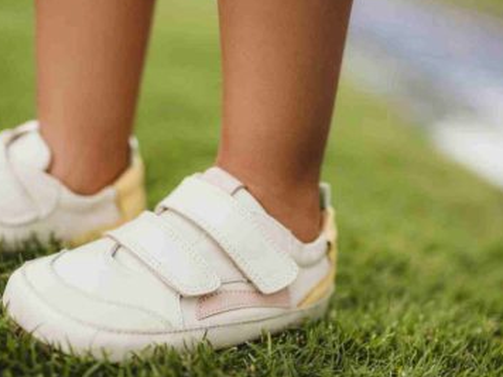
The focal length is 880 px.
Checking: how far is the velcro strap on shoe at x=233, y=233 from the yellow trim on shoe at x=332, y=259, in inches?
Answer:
About 3.4 in.
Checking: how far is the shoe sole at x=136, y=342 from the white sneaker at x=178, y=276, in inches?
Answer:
About 1.6 in.
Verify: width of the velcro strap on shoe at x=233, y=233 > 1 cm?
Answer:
Yes.
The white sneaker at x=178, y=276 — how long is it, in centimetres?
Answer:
About 17.2 cm.
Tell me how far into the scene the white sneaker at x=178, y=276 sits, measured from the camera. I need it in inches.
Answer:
About 17.6 in.
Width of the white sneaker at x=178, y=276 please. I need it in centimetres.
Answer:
About 7.7 cm.
